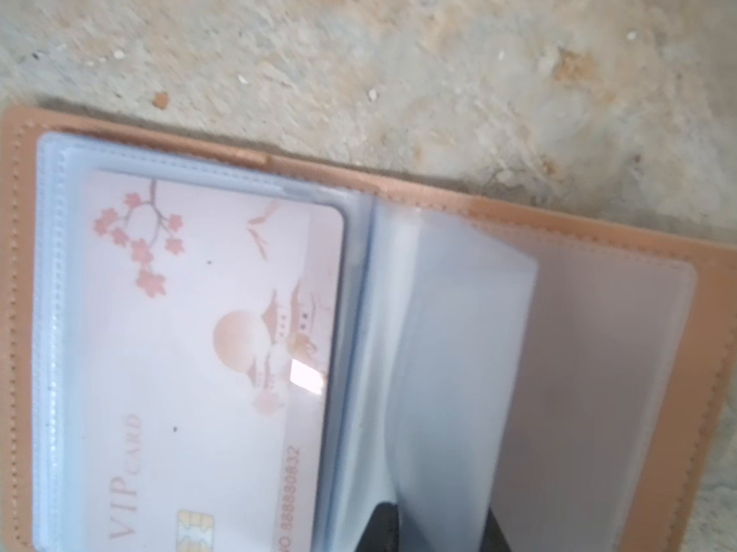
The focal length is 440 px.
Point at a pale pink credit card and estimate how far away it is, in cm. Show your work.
Pixel: (207, 281)
Opposite edges: (80, 373), (324, 397)
Size in the image = sqrt((324 - 80)^2 + (397 - 373)^2) = 245 px
Actual size: about 5.6 cm
Depth = focal length * actual size / size in the image = 440 * 5.6 / 245 = 10.1 cm
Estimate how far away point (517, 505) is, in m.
0.10
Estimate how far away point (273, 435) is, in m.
0.10
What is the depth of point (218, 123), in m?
0.10
